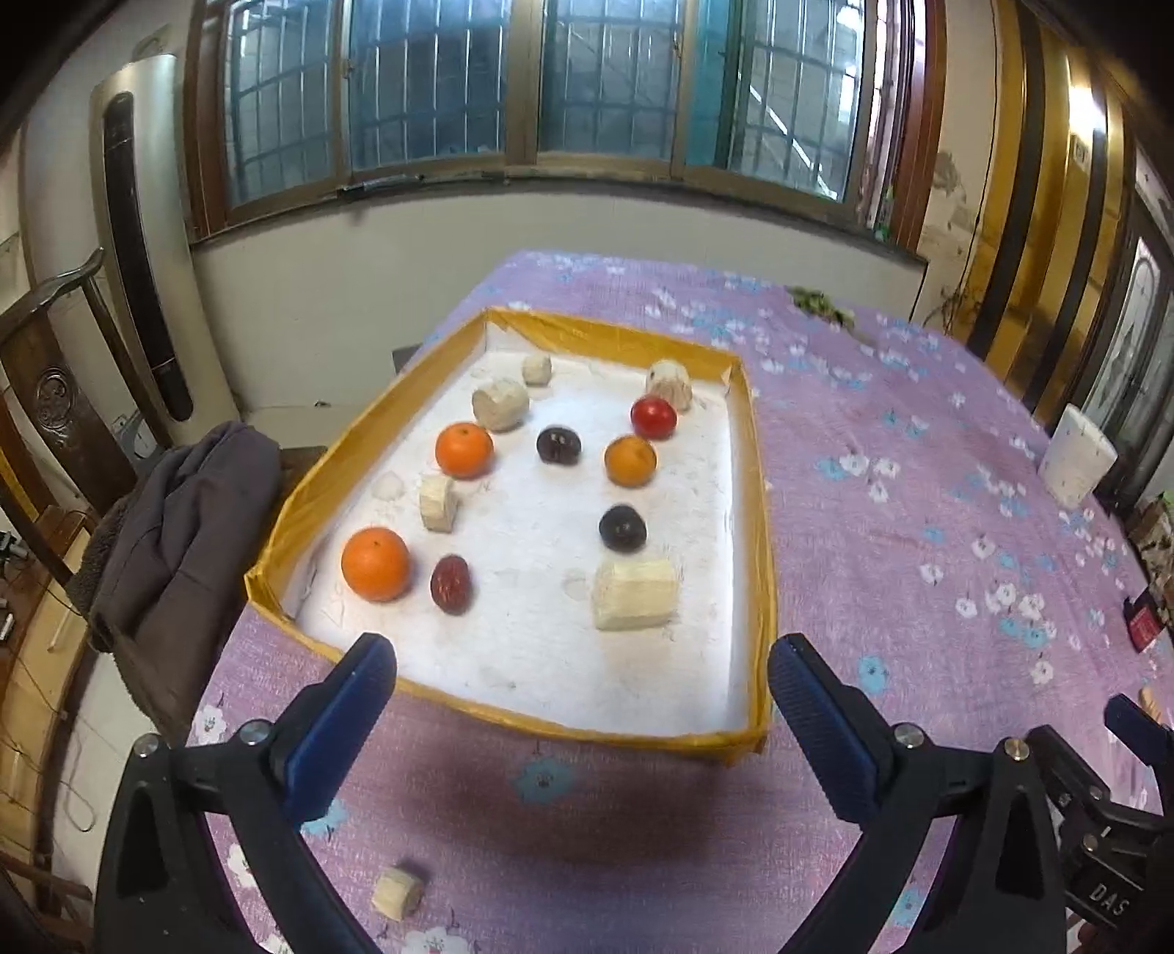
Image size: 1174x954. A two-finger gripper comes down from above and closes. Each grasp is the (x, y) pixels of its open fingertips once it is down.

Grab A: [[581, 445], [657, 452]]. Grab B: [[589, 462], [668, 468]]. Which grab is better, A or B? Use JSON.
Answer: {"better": "B", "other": "slips"}

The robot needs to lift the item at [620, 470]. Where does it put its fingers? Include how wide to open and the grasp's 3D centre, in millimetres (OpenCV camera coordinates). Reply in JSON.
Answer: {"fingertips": [[583, 493], [678, 467]], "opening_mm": 67, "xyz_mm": [33, -16, 275]}

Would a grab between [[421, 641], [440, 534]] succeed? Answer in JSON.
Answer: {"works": false, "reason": "slips"}

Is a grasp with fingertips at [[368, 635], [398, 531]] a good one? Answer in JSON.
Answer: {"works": true}

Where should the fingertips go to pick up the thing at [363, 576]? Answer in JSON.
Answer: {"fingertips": [[334, 602], [432, 556]]}

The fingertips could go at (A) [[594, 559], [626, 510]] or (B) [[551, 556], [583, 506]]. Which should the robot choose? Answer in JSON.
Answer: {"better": "A", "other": "misses"}

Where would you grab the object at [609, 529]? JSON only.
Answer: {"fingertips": [[578, 531], [663, 546]]}

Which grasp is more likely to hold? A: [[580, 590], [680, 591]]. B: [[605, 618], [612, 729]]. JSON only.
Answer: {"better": "A", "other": "finger_hits_object"}

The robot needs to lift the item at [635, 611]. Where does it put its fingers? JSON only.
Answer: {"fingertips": [[624, 550], [632, 670]]}

